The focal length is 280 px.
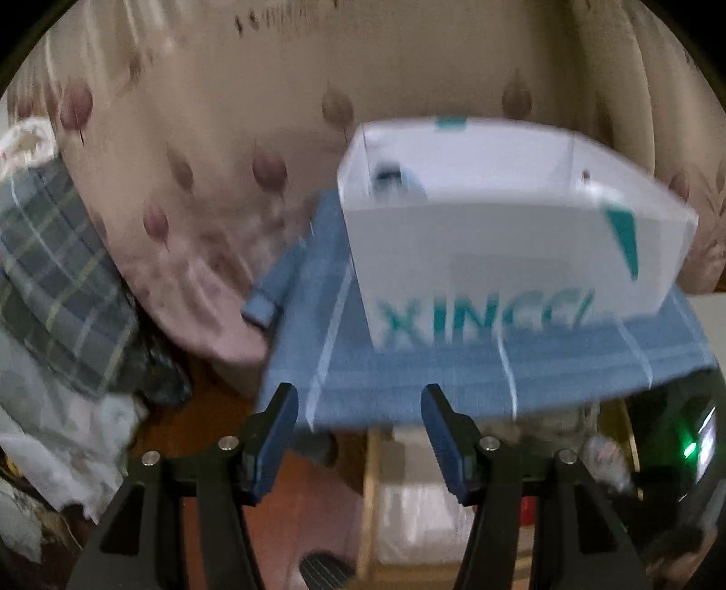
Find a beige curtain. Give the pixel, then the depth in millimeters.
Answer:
[272,114], 355 millimeters

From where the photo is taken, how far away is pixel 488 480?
60 millimetres

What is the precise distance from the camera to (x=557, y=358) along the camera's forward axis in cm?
15.7

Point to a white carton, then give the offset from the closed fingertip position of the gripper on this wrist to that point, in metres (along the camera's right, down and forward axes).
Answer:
(522,236), offset (0.085, -0.074, -0.007)

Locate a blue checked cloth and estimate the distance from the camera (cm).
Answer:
(454,363), 17.5 cm

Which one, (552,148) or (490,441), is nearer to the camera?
(490,441)

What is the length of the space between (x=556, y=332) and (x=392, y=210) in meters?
0.159

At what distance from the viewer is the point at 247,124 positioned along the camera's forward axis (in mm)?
353

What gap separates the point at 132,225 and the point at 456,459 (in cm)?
63.7

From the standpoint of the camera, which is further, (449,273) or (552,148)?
(552,148)

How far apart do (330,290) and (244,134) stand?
1.103 ft

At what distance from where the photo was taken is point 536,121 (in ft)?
1.013

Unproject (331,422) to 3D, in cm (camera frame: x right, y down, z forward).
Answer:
(-1.7, 6.8, 16.3)

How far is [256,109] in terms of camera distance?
34.0 cm

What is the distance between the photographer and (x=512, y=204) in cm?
11.1

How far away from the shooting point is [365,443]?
0.331 m

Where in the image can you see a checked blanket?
[50, 272]

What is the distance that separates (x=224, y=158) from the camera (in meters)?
0.369

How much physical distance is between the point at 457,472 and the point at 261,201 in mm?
488

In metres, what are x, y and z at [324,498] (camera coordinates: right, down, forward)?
(-0.078, 0.420, 0.527)

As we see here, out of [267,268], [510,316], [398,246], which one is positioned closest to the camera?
[398,246]
